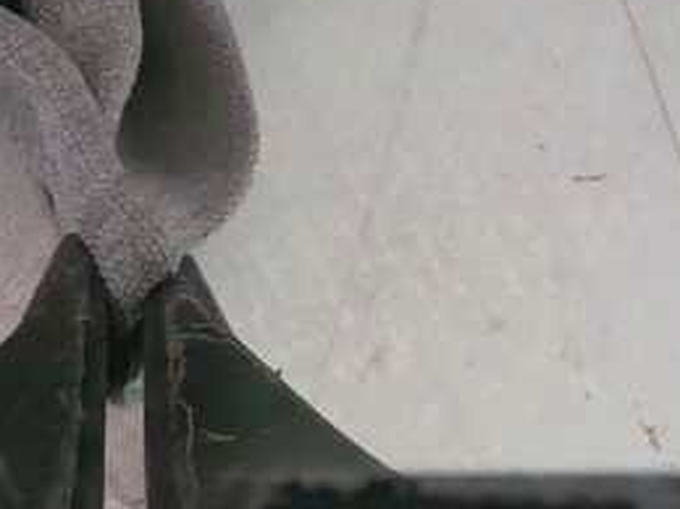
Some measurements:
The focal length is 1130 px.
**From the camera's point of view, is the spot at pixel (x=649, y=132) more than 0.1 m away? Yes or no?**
Yes.

